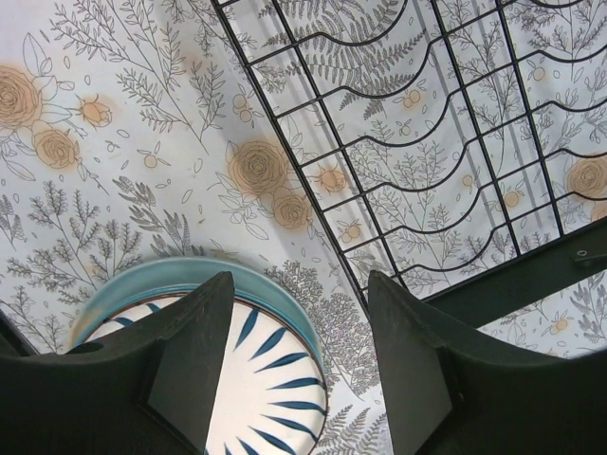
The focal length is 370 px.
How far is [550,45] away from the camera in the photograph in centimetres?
26.4

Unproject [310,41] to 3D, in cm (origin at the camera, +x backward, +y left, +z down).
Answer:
(-25.1, -0.5, -12.9)

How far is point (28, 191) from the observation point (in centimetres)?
26.6

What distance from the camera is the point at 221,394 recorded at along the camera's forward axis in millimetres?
301

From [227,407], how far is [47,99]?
26.5 cm

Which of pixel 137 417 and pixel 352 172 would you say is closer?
pixel 137 417

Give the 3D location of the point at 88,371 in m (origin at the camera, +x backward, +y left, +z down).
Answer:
(-0.050, 0.029, 0.019)

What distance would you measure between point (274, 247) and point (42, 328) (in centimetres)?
20.2

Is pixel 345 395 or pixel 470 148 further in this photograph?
pixel 345 395

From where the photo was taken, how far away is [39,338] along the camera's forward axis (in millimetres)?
304

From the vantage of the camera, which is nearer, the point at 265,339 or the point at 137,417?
the point at 137,417

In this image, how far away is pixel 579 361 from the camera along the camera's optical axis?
0.040 meters

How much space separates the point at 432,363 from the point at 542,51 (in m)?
0.285

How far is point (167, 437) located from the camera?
3.10 inches

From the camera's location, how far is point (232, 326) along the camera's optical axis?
0.282m

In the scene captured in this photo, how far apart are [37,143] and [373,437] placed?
1.254 ft

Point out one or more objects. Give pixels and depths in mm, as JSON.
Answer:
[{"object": "plate", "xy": [275, 379], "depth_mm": 299}]

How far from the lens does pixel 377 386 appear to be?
34.5 cm
